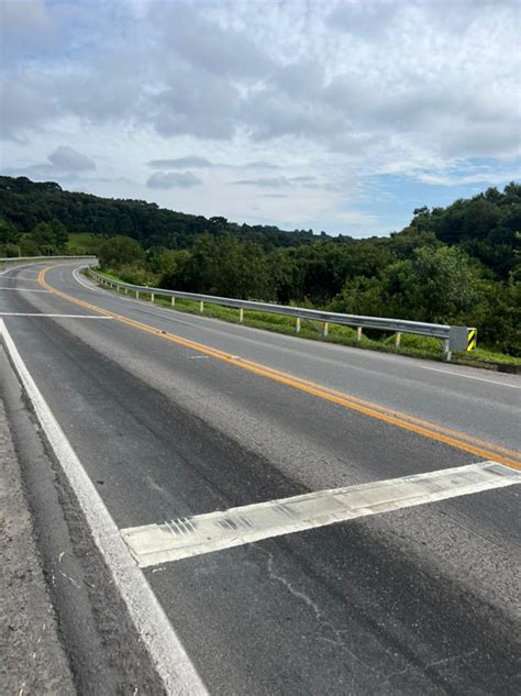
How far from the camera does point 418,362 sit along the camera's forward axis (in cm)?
1298

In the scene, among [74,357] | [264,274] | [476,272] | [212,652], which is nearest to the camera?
[212,652]

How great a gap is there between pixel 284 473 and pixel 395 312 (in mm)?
26100

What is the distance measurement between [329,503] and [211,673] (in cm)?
189

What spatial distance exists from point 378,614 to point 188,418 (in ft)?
12.7

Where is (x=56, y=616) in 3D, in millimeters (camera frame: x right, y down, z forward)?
(-1051, 1382, 2652)

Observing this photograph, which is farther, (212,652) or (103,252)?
(103,252)

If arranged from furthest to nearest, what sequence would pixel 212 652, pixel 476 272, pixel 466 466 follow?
pixel 476 272, pixel 466 466, pixel 212 652

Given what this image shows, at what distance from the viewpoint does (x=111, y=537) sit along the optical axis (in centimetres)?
342

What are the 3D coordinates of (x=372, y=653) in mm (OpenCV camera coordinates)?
(530, 1451, 2445)

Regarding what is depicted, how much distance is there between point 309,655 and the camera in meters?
2.42

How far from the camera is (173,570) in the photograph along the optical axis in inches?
120

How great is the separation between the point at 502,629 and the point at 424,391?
20.2 ft

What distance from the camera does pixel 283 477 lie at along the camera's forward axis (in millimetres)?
4492

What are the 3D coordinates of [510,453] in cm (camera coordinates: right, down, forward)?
(261, 110, 538)

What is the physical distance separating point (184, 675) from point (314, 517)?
166 centimetres

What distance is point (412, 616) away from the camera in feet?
8.90

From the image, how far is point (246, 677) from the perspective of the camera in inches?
89.7

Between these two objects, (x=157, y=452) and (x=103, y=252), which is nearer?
(x=157, y=452)

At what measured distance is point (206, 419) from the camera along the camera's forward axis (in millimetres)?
6238

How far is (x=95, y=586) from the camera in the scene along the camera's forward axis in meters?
2.89

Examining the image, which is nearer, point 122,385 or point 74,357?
point 122,385

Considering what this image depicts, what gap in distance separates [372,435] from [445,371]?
6.49 m
